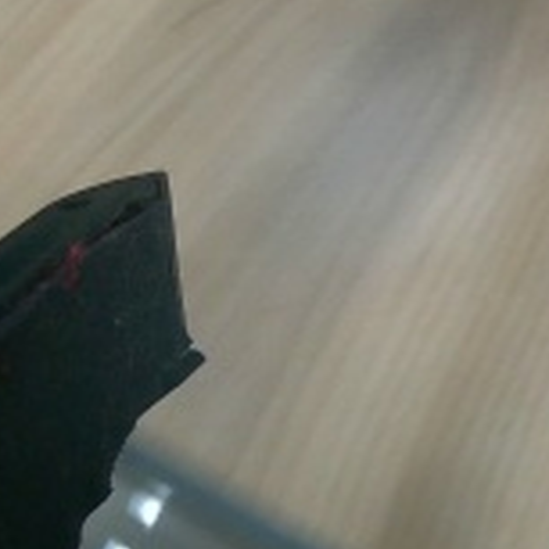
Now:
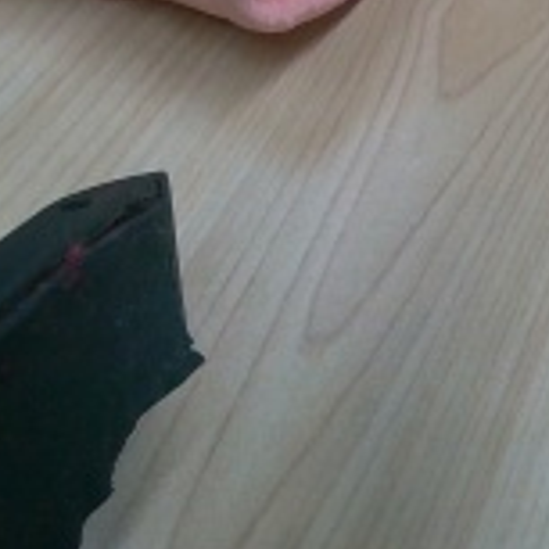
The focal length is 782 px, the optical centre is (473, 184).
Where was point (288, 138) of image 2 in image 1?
out of view
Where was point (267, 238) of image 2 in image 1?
out of view
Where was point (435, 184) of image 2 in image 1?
out of view
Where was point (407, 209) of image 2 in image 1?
out of view
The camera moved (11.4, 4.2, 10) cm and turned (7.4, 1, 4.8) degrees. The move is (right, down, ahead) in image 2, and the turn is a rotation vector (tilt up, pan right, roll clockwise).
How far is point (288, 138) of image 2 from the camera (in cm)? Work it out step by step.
Same point in image 1: out of view, so can't triangulate
Estimated depth ≈ 15.6 cm
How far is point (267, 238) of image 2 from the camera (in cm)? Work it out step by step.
Same point in image 1: out of view, so can't triangulate
Estimated depth ≈ 14.2 cm
